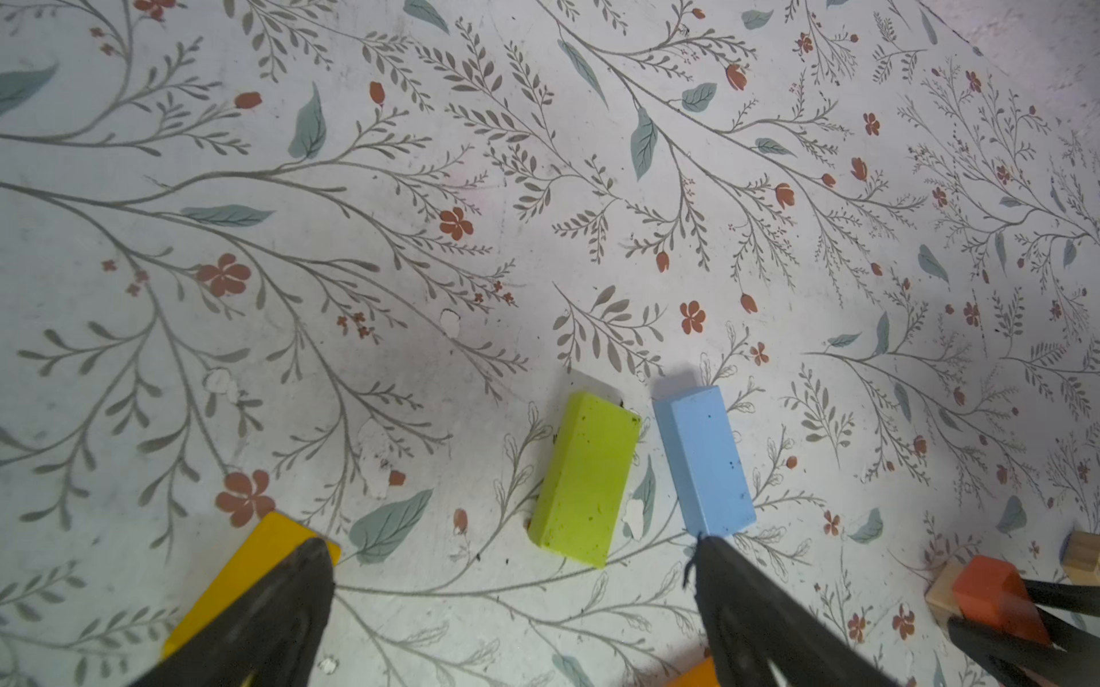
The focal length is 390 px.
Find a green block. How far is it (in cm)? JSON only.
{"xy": [586, 476], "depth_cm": 15.8}
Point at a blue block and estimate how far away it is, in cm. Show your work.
Pixel: (705, 461)
Endpoints: (671, 473), (738, 455)
Span in pixels = sqrt((738 - 671)^2 + (473 - 455)^2) = 69 px
True span: about 3.2 cm
Depth = focal length * true span / span in pixels = 390 * 3.2 / 69 = 18.1 cm
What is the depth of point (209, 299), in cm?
14.3
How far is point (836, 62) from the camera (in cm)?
26.9
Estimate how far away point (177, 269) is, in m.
0.14
